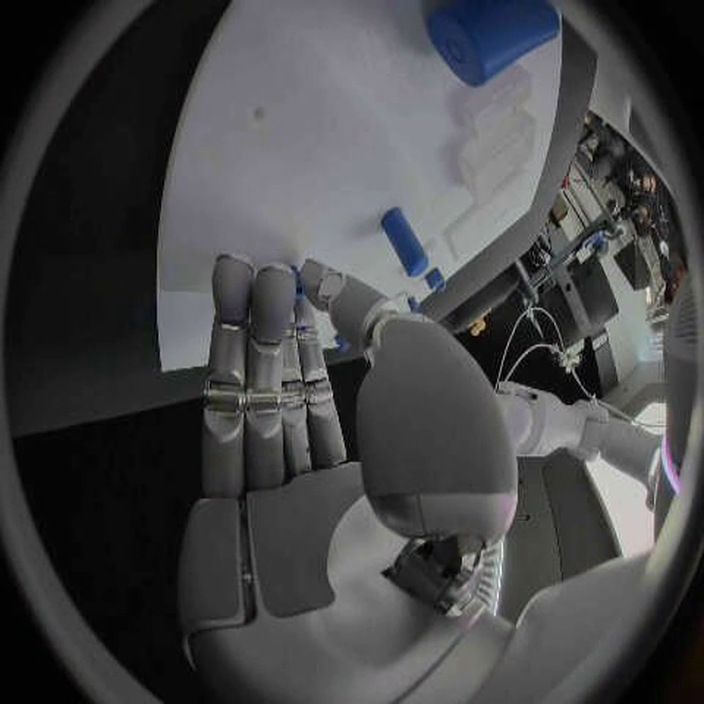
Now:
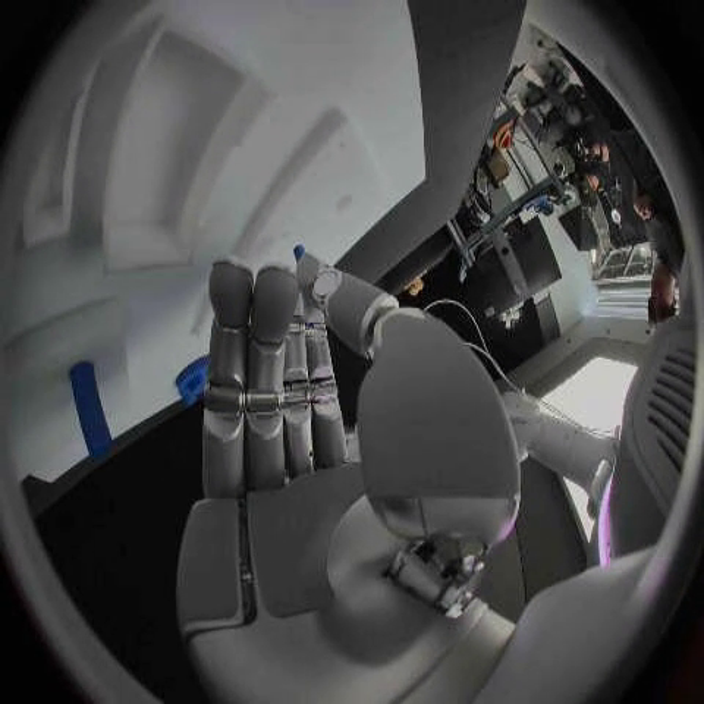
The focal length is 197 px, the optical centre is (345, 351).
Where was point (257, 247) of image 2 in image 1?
[467, 223]
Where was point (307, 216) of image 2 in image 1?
[487, 216]
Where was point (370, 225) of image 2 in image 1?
[494, 239]
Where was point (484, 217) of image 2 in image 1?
[546, 257]
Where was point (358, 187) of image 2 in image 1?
[506, 208]
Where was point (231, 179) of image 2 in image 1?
[487, 178]
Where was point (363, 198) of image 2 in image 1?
[503, 216]
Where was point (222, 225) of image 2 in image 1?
[470, 199]
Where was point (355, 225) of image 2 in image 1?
[491, 235]
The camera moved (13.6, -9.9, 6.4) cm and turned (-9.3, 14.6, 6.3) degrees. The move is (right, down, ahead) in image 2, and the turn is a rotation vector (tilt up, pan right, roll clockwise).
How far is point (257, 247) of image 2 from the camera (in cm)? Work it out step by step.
Same point in image 1: (467, 223)
Lens distortion: too large to triangulate
Depth ≈ 12.1 cm
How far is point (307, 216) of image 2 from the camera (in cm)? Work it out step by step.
Same point in image 1: (487, 216)
Lens distortion: too large to triangulate
Depth ≈ 13.0 cm
